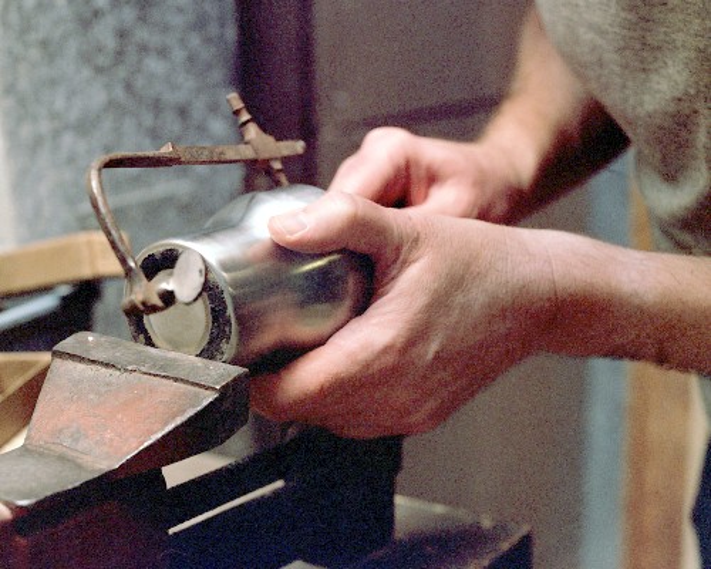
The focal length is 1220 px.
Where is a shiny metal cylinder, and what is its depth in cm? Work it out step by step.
Position in the image: (252, 288)
Edges: (127, 316), (369, 270)
Span in pixels = √((369 − 127)² + (316 − 270)²) = 246 px
Real span ≈ 9.8 cm
Depth = focal length × real span / span in pixels = 1220 × 9.8 / 246 = 48.6 cm
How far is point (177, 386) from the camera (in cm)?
44.8
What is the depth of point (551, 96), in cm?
75.1
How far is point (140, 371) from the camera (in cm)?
45.6
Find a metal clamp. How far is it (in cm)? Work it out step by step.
Position in the image: (175, 158)
Edges: (113, 249), (258, 127)
Span in pixels = √((258 − 113)² + (249 − 127)²) = 189 px
Real span ≈ 7.9 cm
Depth = focal length × real span / span in pixels = 1220 × 7.9 / 189 = 51.0 cm
